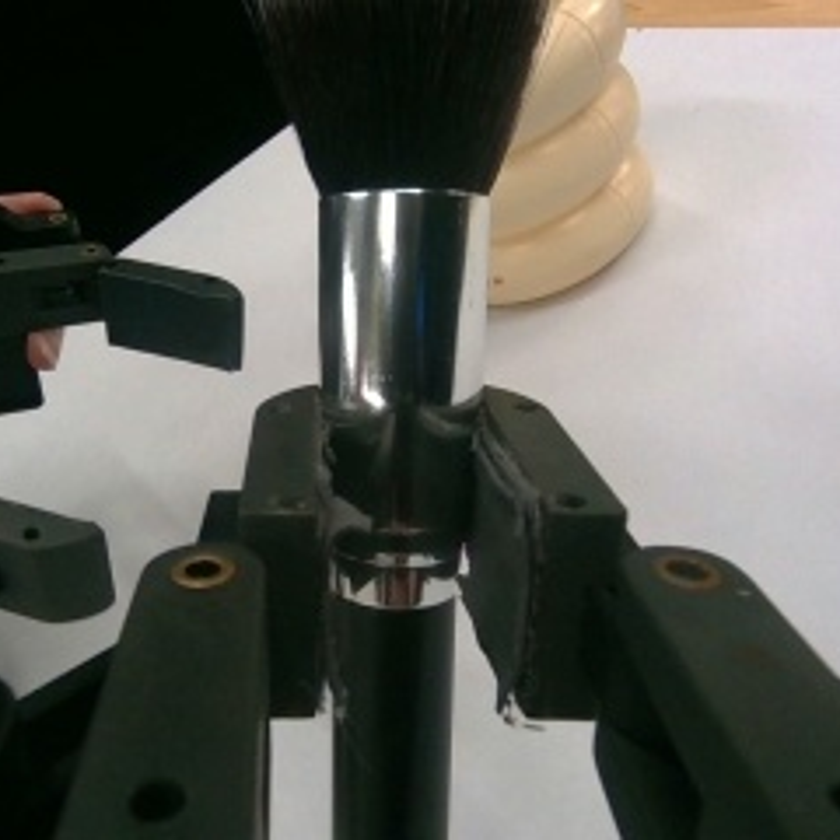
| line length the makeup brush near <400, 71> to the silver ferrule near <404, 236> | 16 mm |
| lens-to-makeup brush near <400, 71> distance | 76 mm |
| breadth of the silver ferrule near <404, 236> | 19 mm |
